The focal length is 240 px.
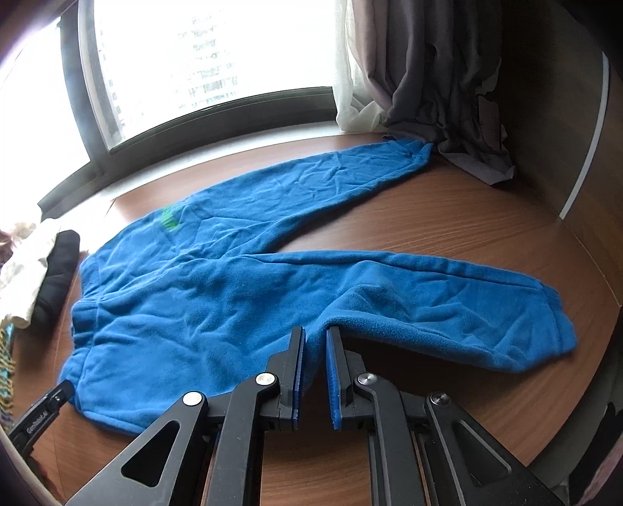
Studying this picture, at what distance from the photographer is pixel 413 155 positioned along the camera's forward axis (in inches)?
15.23

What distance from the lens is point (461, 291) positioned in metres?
0.198

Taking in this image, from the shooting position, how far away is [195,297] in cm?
19.6

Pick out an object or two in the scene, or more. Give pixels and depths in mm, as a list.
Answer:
- wooden table (447,218): 282 mm

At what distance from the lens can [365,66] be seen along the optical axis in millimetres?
323

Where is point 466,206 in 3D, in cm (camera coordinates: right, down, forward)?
(23.4, -9.2, 30.1)

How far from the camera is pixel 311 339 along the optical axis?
0.377 feet

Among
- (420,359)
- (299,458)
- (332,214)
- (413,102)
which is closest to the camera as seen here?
(299,458)

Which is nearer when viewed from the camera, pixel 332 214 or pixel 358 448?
pixel 358 448

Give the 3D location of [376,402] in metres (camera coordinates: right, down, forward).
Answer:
(0.019, 0.041, 0.062)

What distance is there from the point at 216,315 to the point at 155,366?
0.077 meters

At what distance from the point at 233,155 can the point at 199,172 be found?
0.082 metres

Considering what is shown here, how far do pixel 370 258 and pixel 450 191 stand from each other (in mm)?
228

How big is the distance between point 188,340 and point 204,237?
133mm

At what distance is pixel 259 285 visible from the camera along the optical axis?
0.668 feet

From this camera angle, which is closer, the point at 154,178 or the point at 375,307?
the point at 375,307

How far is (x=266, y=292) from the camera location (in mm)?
202

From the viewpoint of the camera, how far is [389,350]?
17.4 centimetres
